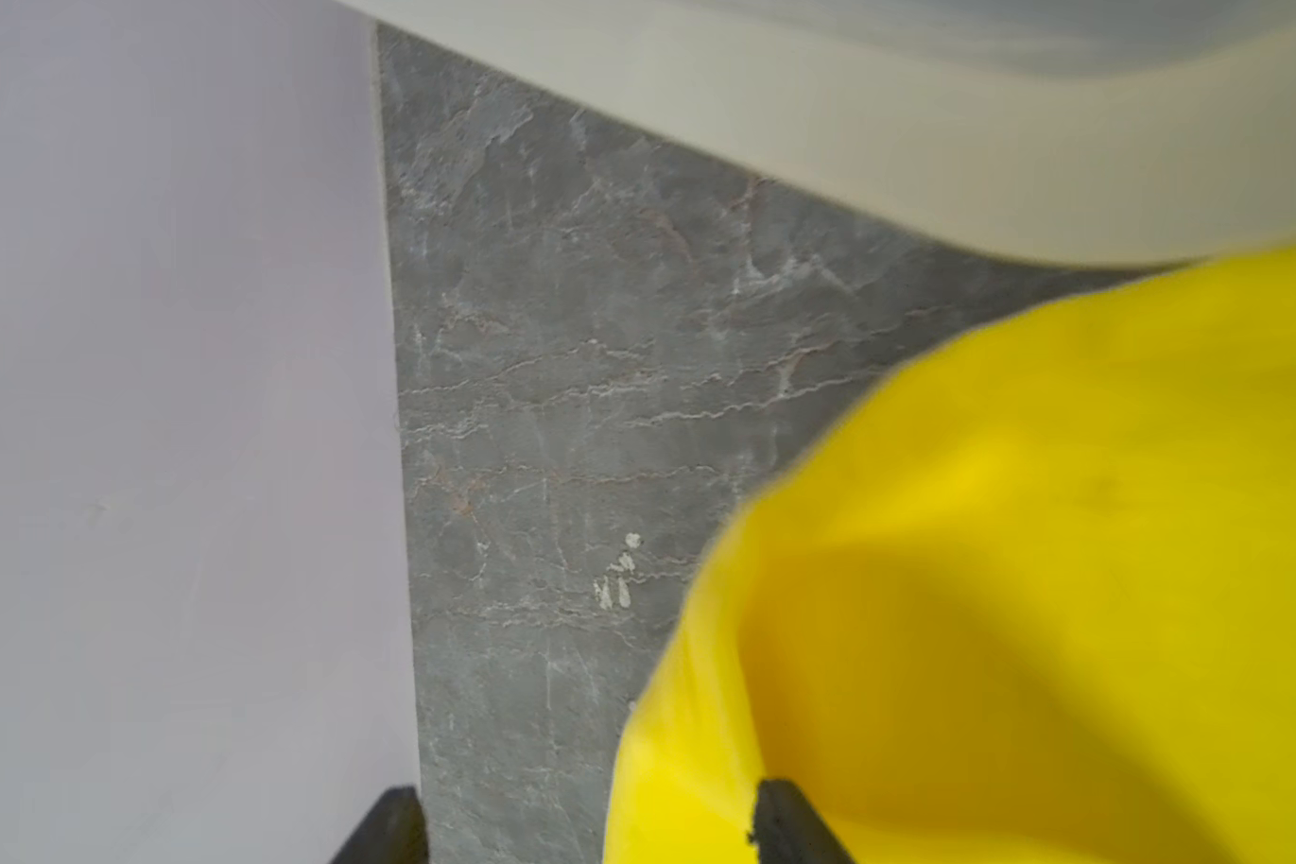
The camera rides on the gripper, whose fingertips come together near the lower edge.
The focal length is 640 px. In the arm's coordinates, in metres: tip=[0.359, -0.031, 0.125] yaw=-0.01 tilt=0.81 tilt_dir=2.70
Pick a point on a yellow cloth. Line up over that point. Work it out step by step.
Yellow cloth: at (1084, 624)
Where the gripper would land: (854, 608)
Gap right in the picture ≈ 0.050 m
Gap up in the picture ≈ 0.011 m (measured in the arm's xy plane; from this camera angle, the point appears below the landing spot)
Picture right, in the arm's axes = (cos(yaw), sin(yaw)) = (cos(-0.01), sin(-0.01)) = (1.000, -0.010)
Picture up, in the arm's axes = (-sin(yaw), cos(yaw)) = (0.010, 1.000)
Move = gap right × picture right + gap up × picture up = 0.050 × (1.000, -0.010) + 0.011 × (0.010, 1.000) = (0.050, 0.010) m
Goal = tip + move = (0.359, -0.031) + (0.050, 0.010) = (0.409, -0.021) m
Distance to move = √(0.050² + 0.010²) = 0.051 m
Lined up before moving (within 0.02 m)? 0.051 ≥ 0.02, so no
